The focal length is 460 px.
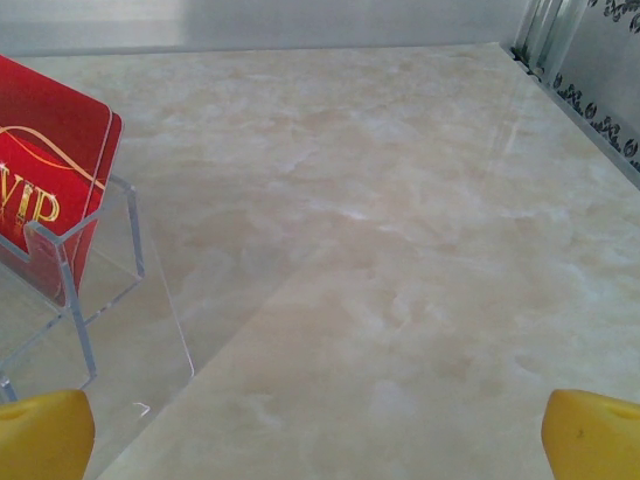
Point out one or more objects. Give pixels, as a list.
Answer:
- clear acrylic stand [84,294]

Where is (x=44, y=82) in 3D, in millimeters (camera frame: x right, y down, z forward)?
(-75, -43, 124)

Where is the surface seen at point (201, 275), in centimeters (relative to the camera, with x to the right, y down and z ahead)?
(-5.7, 1.7, 22.2)

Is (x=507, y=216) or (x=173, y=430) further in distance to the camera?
(x=507, y=216)

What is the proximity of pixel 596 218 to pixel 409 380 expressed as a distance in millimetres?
160

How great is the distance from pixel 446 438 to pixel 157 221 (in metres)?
0.176

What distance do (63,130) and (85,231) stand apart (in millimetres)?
28

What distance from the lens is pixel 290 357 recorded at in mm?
193

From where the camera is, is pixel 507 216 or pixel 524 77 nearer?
pixel 507 216

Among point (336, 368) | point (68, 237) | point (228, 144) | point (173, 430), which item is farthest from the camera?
point (228, 144)

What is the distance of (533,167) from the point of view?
0.296 metres

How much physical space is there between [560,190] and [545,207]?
2.1 centimetres

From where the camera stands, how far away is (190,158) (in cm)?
28.7

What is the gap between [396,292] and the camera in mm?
220

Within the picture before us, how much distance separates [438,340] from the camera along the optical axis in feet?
0.663

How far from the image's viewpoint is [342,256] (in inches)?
9.24

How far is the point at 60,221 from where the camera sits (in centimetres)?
12.3

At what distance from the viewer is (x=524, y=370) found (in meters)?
0.193
